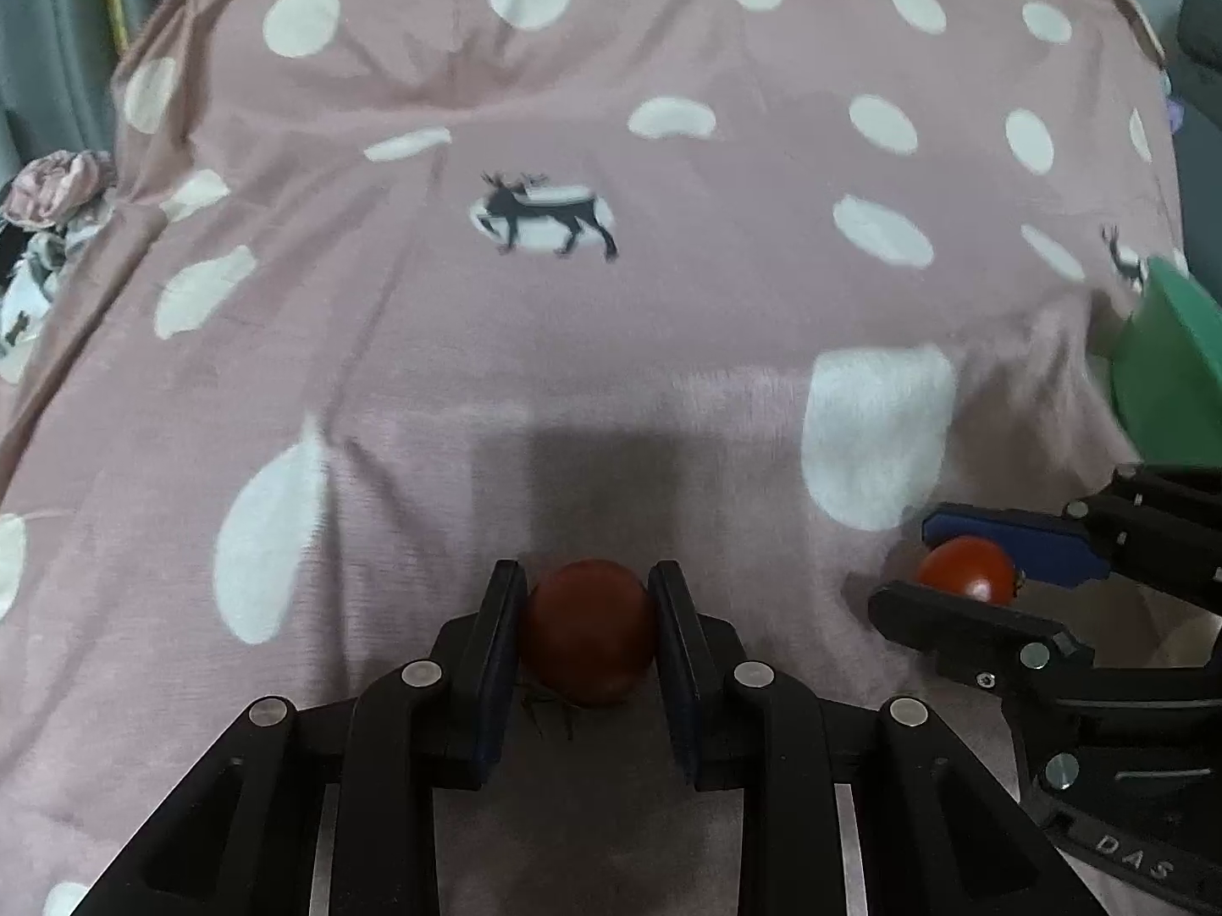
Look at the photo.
**Does the dark red tomato seen at x=590, y=631 come in narrower than 6 cm?**
yes

**would the dark red tomato seen at x=590, y=631 travel farther from the camera or closer to it on its way to the pink spotted cloth seen at x=510, y=339?**
farther

**In the camera image, is the pink spotted cloth seen at x=510, y=339 up or down from the dark red tomato seen at x=590, y=631?**
up

